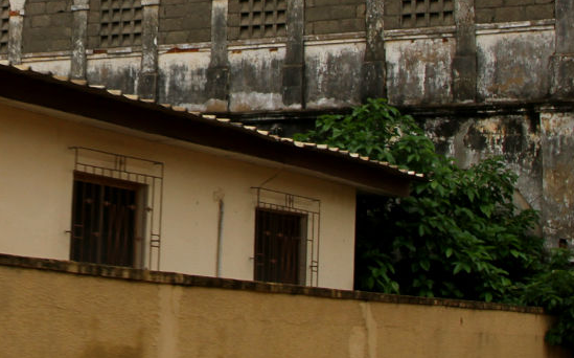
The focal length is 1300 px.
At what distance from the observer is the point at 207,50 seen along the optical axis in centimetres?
2113

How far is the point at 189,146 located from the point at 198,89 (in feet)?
25.3

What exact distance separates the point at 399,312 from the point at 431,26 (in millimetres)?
7940

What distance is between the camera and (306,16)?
806 inches

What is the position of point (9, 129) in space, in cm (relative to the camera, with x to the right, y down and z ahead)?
(-249, -45, 1174)

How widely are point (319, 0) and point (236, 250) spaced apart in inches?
277

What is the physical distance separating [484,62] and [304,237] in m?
5.01

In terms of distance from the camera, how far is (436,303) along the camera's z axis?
43.2 feet

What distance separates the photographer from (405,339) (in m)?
12.6

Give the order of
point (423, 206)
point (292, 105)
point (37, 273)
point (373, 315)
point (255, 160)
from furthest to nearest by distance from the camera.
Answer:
1. point (292, 105)
2. point (423, 206)
3. point (255, 160)
4. point (373, 315)
5. point (37, 273)

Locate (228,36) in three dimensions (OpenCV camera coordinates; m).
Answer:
(-0.95, -2.32, 21.06)

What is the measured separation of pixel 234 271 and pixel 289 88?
6.47 metres

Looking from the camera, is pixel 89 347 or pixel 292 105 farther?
pixel 292 105

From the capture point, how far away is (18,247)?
11807 millimetres

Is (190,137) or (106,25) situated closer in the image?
(190,137)

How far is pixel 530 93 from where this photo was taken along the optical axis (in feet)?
61.3

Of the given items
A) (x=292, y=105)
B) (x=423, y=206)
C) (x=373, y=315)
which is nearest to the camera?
(x=373, y=315)

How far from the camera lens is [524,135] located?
1860cm

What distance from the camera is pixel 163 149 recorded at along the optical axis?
44.0 feet

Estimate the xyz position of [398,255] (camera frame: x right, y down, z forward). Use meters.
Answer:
(1.47, 1.00, 17.05)

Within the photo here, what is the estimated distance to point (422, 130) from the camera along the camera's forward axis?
19305mm

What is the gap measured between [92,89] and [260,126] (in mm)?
8975

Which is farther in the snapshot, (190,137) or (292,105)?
(292,105)
